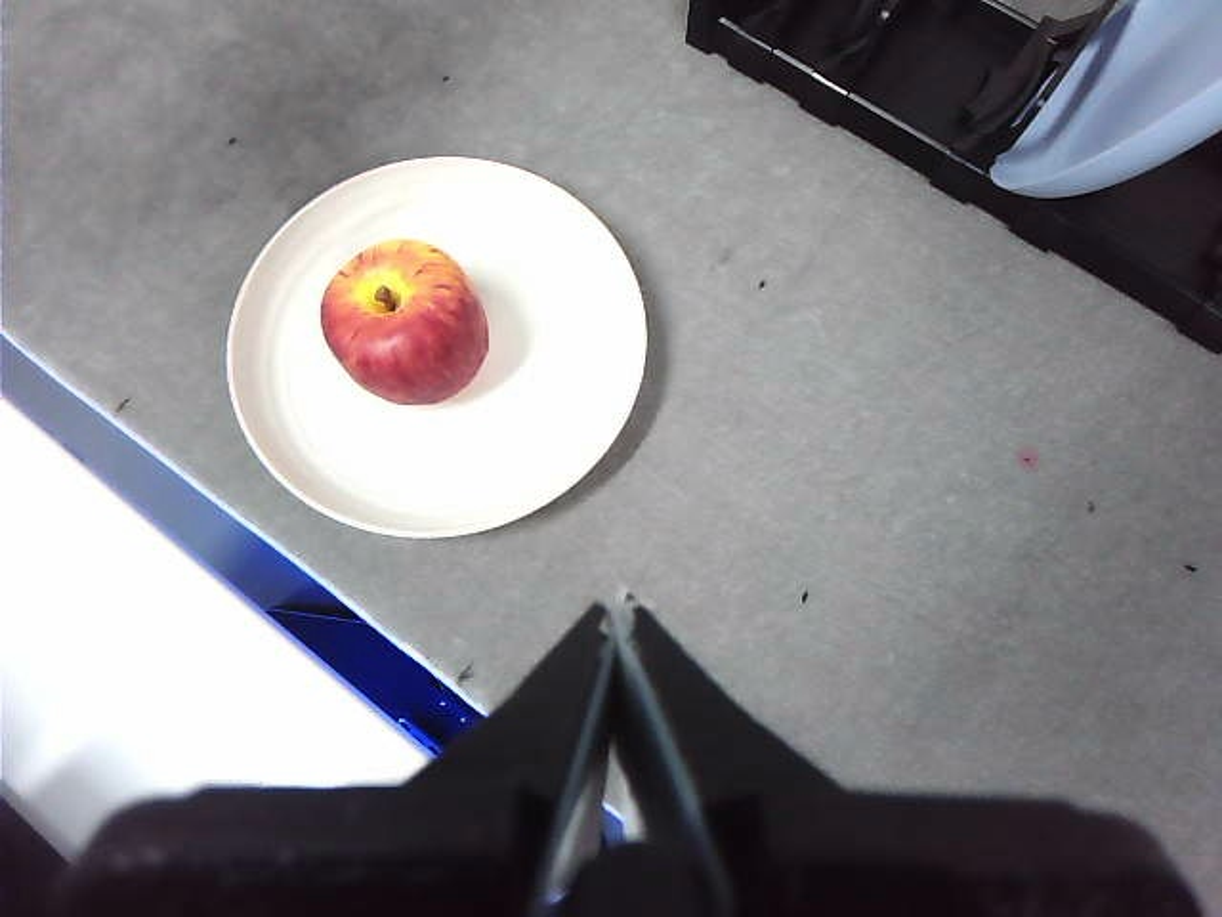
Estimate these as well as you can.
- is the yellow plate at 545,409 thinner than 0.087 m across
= No.
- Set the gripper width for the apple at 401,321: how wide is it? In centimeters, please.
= 6.7
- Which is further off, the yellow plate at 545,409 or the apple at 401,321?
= yellow plate
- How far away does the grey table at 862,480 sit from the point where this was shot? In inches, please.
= 16.8
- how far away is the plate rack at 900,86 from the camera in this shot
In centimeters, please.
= 49.1
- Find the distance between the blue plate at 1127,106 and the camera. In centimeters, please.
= 36.1
